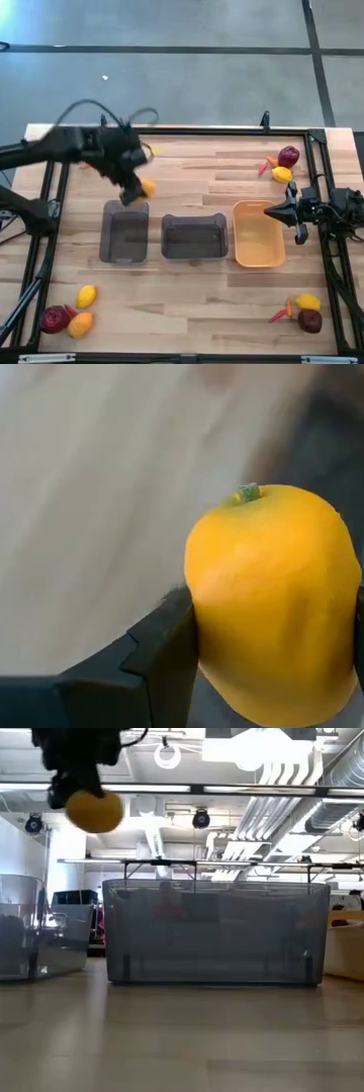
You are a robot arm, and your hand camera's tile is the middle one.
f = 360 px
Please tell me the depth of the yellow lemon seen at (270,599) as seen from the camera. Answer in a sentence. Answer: Its depth is about 88 mm.
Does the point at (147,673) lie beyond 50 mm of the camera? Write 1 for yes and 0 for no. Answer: 1
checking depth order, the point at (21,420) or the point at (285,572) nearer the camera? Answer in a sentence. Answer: The point at (285,572) is nearer the lens.
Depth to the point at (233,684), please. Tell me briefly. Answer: Around 102 mm.
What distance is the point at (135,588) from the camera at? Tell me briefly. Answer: Maybe 302 mm.
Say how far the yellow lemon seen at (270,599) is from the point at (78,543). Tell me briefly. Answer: Somewhere around 235 mm.
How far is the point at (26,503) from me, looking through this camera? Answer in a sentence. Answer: The point at (26,503) sits about 297 mm away.
